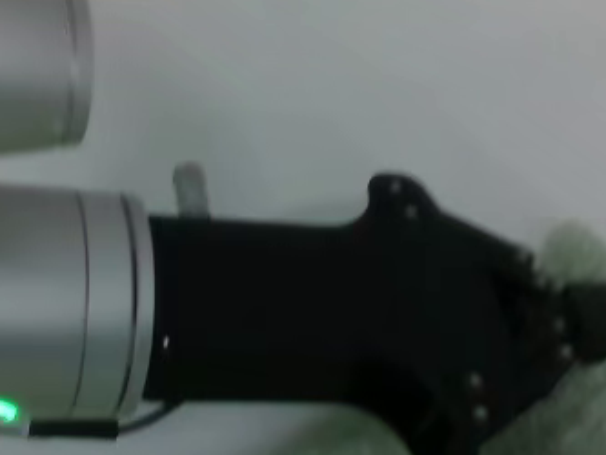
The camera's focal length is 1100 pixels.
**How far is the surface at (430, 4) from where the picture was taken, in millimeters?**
That's 451 mm.

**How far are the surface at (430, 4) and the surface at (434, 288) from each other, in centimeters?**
approx 19.6 cm

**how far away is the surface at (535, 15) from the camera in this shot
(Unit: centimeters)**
The depth is 43.8 cm.

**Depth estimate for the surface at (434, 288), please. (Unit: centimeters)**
I'd say 28.6 cm.

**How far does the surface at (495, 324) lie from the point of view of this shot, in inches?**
The camera is 11.3 in from the surface at (495, 324).

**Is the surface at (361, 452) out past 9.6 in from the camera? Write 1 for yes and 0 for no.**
1

